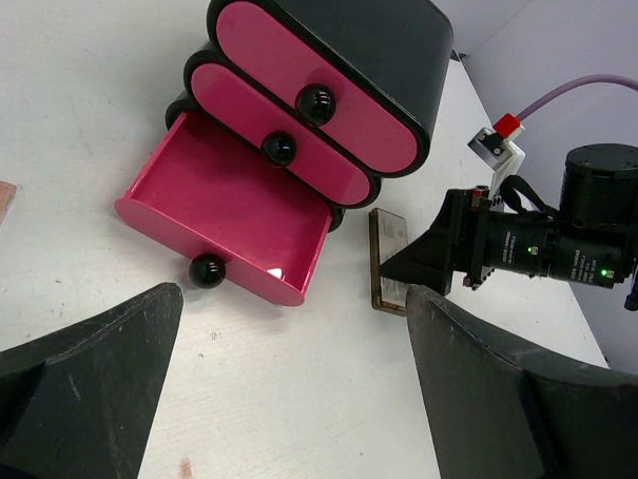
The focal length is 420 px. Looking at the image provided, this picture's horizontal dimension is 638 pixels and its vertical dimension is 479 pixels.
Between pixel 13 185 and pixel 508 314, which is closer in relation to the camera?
pixel 13 185

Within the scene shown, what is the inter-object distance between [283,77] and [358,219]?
0.758ft

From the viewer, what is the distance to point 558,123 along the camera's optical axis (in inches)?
31.13

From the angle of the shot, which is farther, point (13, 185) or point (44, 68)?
point (44, 68)

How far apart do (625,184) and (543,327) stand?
0.374 m

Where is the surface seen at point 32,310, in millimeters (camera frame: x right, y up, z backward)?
(-203, -50, -284)

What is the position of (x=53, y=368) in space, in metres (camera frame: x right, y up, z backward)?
(-0.050, -0.024, -0.075)

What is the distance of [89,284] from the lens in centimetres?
31.1

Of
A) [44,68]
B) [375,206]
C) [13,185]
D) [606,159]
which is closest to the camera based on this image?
[13,185]

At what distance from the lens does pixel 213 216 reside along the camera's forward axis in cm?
38.9

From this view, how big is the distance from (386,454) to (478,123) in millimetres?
625

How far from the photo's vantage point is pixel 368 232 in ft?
1.656

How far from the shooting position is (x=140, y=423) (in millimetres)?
115

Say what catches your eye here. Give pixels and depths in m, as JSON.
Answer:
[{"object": "pulled-out bottom drawer", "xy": [230, 200], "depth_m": 0.404}]

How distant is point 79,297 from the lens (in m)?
0.304

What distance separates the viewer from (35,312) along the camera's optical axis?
0.284 meters

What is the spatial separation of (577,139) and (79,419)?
2.913ft

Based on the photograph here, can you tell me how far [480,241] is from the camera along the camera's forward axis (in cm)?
37.9
